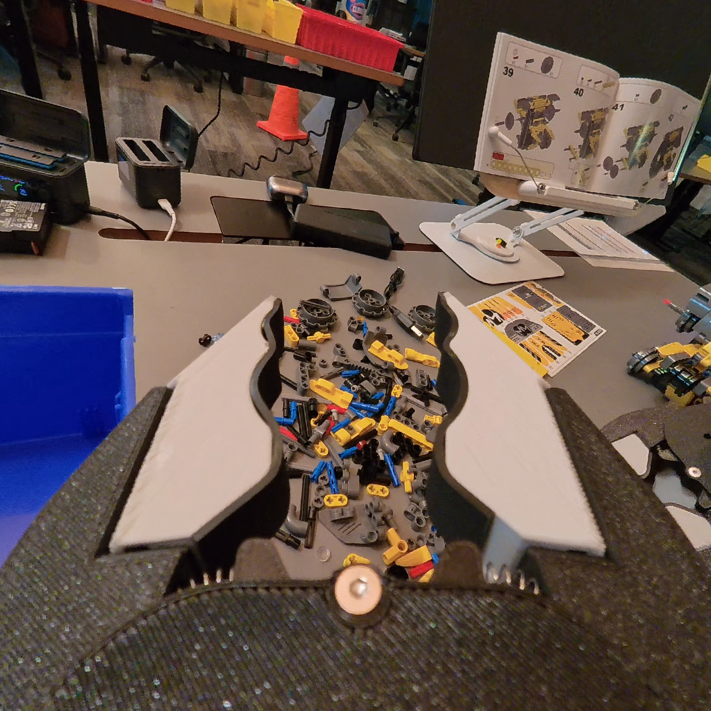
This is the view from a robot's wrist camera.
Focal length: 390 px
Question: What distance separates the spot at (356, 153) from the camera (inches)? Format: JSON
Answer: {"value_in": 125.2}

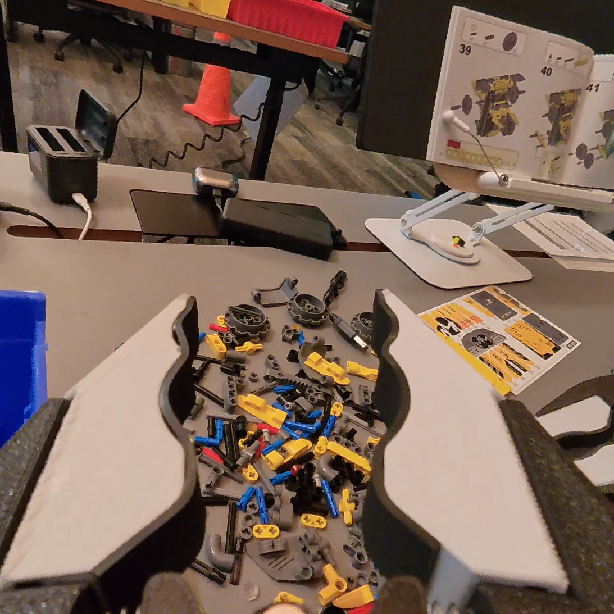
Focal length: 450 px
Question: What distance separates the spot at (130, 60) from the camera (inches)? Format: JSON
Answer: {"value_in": 148.6}

